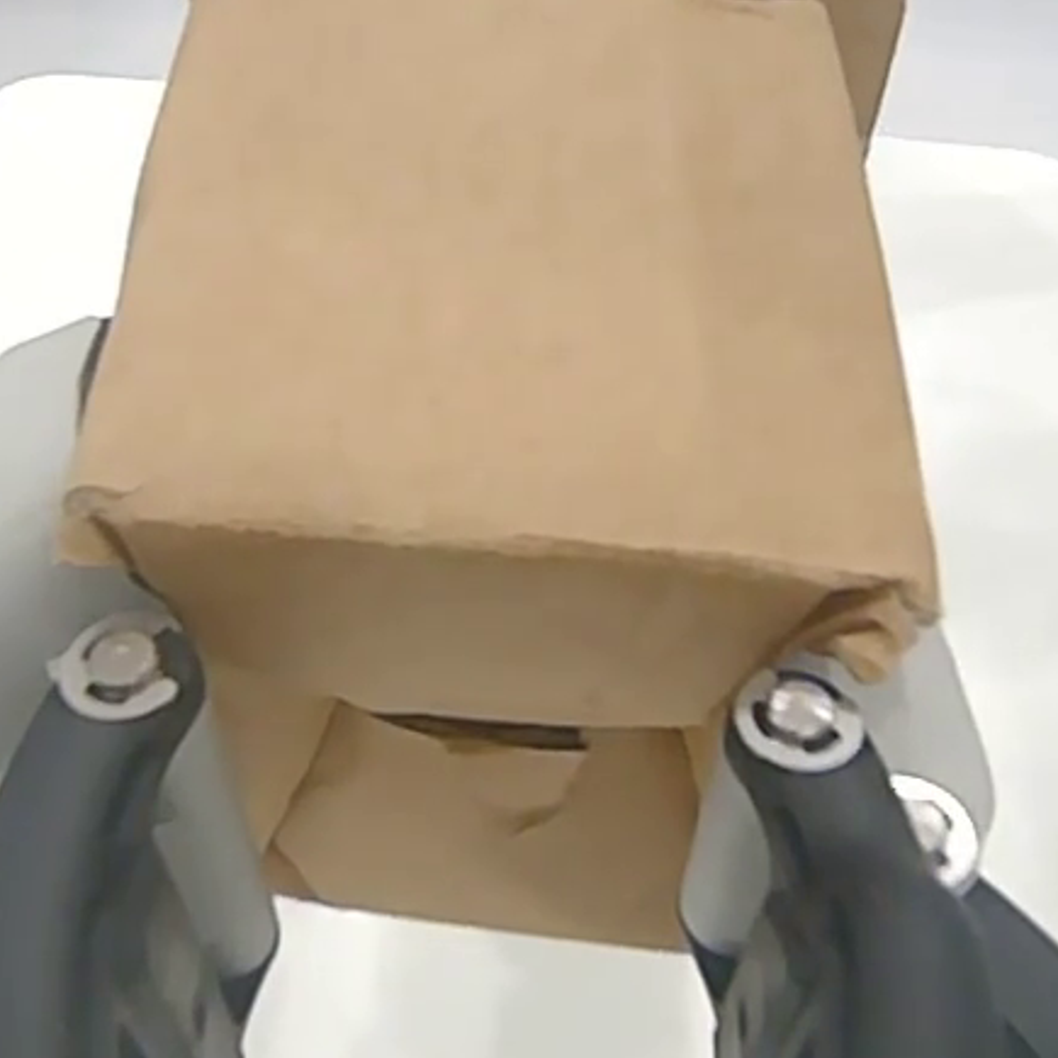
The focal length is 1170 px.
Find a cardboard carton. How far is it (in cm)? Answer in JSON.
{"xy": [504, 409], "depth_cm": 8.9}
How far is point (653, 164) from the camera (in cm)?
10.3
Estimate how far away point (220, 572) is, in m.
0.09
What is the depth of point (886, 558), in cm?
8.7
